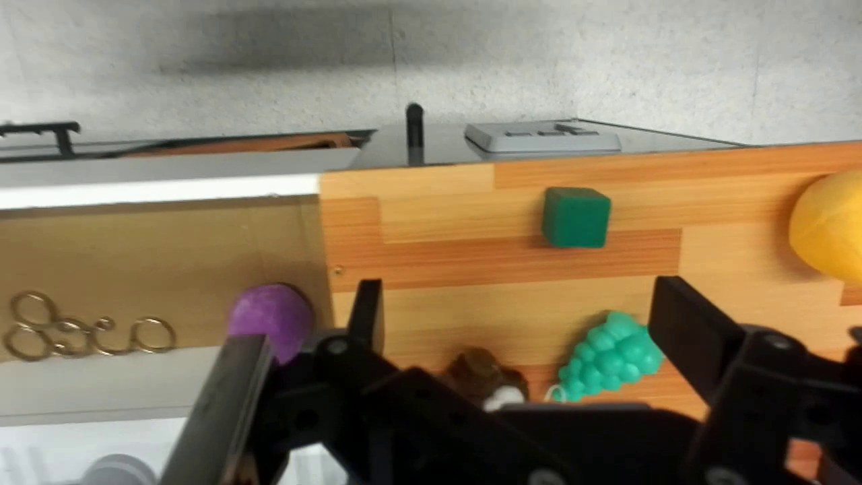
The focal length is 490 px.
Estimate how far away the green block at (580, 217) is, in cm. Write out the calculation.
True span ~ 3.9 cm
Opposite edges: (542, 217), (609, 217)
Span in the image = 609 - 542 = 67 px
Depth = focal length * true span / span in the image = 490 * 3.9 / 67 = 28.5 cm
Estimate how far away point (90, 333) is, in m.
0.427
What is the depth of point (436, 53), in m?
0.841
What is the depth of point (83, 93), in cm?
84.8
